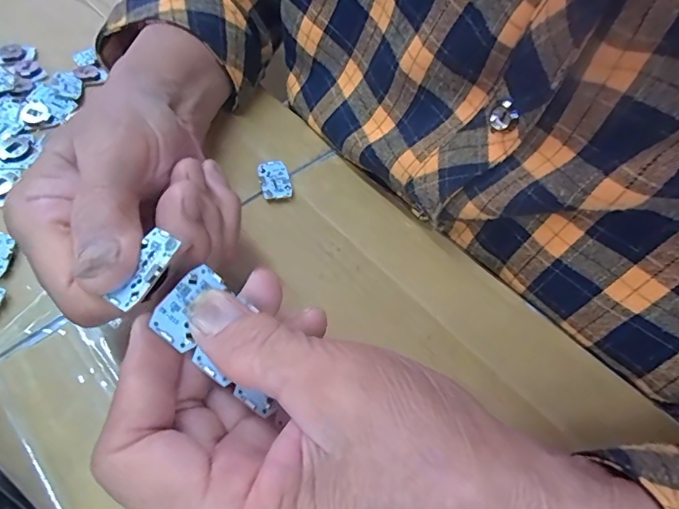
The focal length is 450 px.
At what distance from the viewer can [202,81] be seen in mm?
261

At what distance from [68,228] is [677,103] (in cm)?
21.7

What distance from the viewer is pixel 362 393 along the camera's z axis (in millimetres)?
112

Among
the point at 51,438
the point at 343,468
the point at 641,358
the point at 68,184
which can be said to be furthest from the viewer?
the point at 641,358

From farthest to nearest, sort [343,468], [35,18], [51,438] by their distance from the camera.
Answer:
1. [35,18]
2. [51,438]
3. [343,468]

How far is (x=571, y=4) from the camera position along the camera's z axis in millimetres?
165

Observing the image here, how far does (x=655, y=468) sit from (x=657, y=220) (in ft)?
0.32

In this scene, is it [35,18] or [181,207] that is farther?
[35,18]

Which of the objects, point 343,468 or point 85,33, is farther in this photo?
point 85,33

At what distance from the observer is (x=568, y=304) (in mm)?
225

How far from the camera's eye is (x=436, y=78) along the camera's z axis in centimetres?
23.1

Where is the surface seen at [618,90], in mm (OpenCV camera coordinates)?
(102, -59, 177)

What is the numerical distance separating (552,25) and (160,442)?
0.627ft

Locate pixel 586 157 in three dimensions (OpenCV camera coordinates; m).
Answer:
(0.099, -0.038, 0.192)

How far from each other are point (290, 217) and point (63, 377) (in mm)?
145

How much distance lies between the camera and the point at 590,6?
159 millimetres

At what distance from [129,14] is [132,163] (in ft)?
0.55

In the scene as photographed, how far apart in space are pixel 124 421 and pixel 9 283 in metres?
0.16

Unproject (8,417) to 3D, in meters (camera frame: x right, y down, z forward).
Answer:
(-0.149, 0.073, 0.185)

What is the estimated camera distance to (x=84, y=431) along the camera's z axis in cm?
18.6

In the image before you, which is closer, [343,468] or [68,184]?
[343,468]

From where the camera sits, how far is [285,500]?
0.11m

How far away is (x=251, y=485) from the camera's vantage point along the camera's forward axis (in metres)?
0.11
